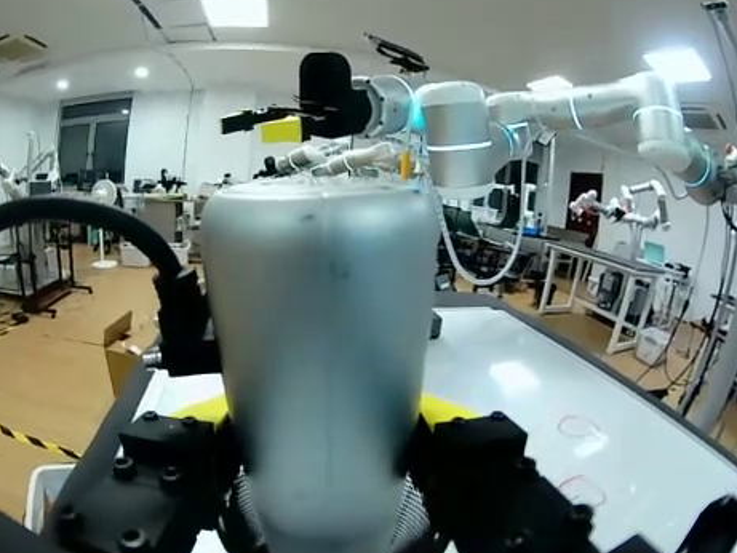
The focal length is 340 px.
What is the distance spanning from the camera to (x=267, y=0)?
6.887ft

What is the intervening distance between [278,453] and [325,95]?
0.39 m

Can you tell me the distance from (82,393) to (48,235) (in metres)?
2.32

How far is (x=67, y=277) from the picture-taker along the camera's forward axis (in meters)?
2.22

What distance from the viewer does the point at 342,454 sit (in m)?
0.07

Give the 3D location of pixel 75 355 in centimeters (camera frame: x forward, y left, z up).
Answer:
(133.1, 162.4, -46.2)

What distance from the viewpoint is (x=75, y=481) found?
13.4 centimetres

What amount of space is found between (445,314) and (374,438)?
0.56 meters

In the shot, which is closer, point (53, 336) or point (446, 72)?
point (53, 336)

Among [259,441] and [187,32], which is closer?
[259,441]

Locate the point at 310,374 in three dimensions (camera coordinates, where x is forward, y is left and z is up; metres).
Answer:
(0.067, 0.012, -0.020)

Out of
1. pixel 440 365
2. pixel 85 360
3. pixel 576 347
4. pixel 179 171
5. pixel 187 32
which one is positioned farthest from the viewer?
pixel 179 171

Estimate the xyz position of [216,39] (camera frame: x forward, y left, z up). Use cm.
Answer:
(275.7, 158.1, 263.4)

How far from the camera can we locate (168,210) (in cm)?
334.1

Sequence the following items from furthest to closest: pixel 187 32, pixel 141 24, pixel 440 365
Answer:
pixel 187 32 > pixel 141 24 > pixel 440 365

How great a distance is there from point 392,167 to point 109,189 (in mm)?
3255

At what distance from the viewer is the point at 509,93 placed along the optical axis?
0.69 metres

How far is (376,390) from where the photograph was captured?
7.3 centimetres

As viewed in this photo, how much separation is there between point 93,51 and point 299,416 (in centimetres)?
466.4

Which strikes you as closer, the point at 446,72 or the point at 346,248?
the point at 346,248

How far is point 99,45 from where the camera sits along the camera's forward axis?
217.7 cm

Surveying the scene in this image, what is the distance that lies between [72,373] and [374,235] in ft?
6.38

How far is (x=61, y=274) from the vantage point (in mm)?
2090
